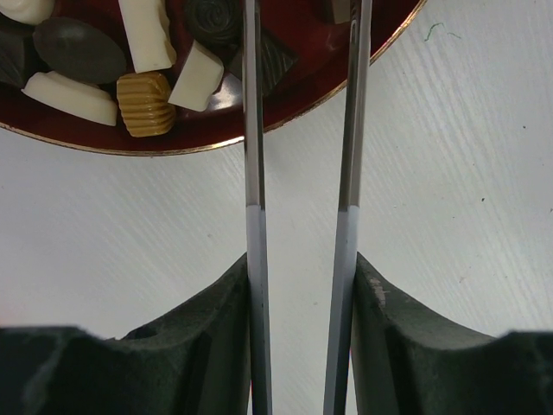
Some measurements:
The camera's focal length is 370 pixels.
I need to know which is nearer the camera, pixel (375, 37) or pixel (371, 324). Reply in plain English.
Answer: Of pixel (371, 324) and pixel (375, 37), the one nearer the lens is pixel (371, 324).
I'd like the distance from the camera to pixel (225, 97). Measure in m. A rough figure will do. Reply in plain English.
Answer: The depth of pixel (225, 97) is 0.19 m.
i need the depth for pixel (368, 291)
Measure in m. A rough figure will do. Reply in plain English.
Answer: The depth of pixel (368, 291) is 0.10 m.
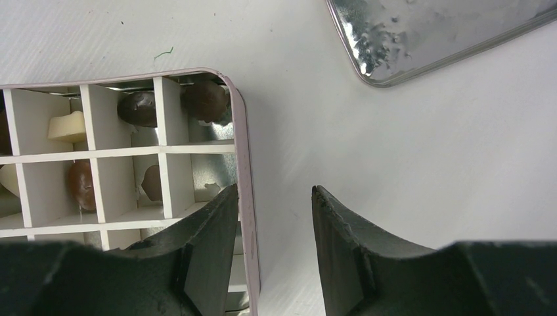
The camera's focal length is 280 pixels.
I'd like the distance from the camera to pixel (297, 272). Measure in m. A rough figure will do. Reply in plain English.
Answer: The depth of pixel (297, 272) is 0.23 m.
i need the depth for pixel (328, 91)
Measure in m. A rough figure will do. Reply in plain English.
Answer: The depth of pixel (328, 91) is 0.22 m.
